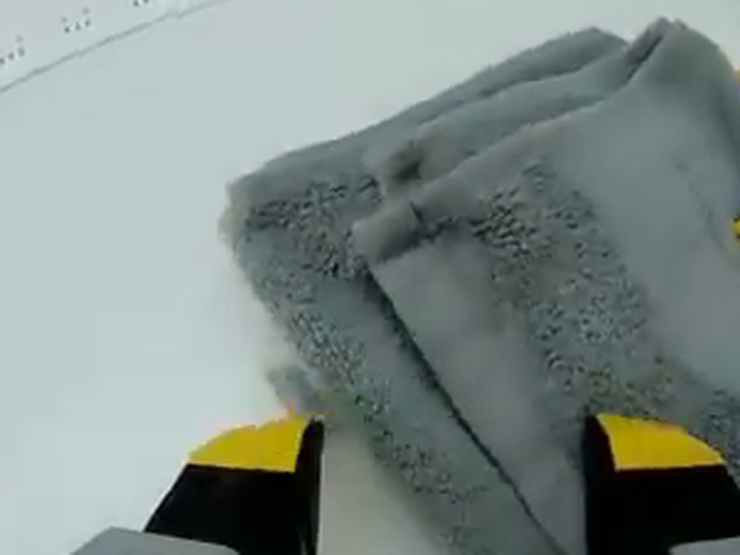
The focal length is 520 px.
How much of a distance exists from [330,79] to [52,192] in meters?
0.13

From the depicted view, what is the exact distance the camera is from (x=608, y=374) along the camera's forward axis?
116mm

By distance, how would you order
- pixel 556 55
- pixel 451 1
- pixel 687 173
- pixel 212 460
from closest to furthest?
pixel 212 460 → pixel 687 173 → pixel 556 55 → pixel 451 1

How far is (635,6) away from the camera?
0.26m

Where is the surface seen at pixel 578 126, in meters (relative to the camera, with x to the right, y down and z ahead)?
(0.061, -0.044, 0.139)

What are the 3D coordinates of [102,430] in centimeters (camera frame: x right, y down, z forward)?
(-8.2, 4.8, 13.8)

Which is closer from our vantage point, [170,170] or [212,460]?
[212,460]

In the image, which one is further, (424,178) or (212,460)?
(424,178)

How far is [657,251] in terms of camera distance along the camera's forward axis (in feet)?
0.43

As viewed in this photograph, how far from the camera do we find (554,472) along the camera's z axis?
10.8 cm

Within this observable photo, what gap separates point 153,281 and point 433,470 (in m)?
0.11

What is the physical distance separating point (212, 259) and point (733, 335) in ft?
0.52

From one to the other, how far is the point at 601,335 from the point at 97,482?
0.15 meters

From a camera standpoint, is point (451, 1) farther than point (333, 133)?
Yes

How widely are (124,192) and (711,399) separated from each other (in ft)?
0.66

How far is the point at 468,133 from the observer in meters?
0.13

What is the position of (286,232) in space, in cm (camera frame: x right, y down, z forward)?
(-2.1, -1.1, 13.0)

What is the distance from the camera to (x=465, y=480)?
0.370 ft

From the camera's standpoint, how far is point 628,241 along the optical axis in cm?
13.0

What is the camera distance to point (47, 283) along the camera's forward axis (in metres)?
0.16

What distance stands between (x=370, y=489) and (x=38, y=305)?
0.12 m

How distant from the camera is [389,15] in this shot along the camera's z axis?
235 mm

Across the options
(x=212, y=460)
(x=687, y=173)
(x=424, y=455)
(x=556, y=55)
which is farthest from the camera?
(x=556, y=55)
